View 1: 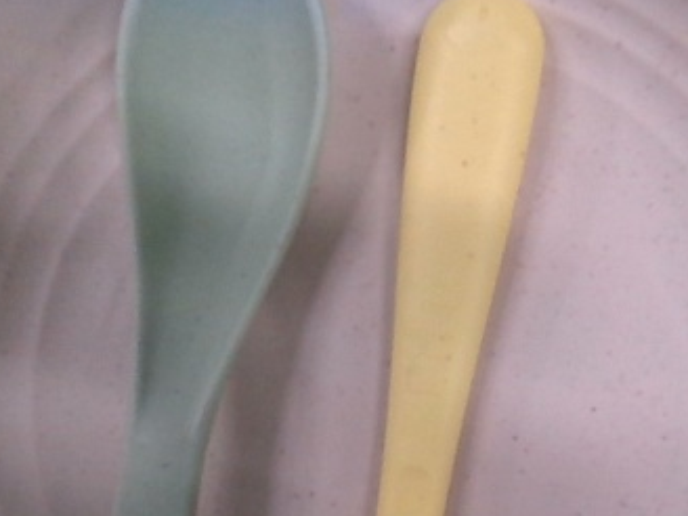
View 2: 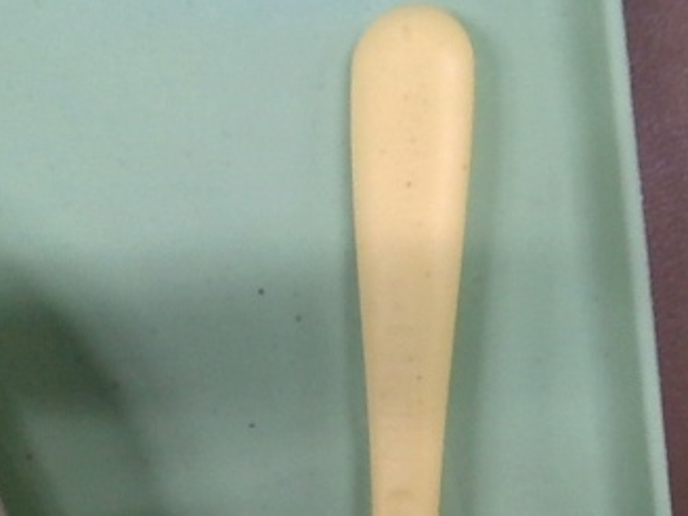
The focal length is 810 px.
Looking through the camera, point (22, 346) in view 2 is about 16.4 cm away.
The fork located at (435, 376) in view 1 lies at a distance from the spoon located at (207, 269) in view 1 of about 4.3 cm.
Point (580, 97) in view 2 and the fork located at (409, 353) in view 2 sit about 5.4 cm from each other.
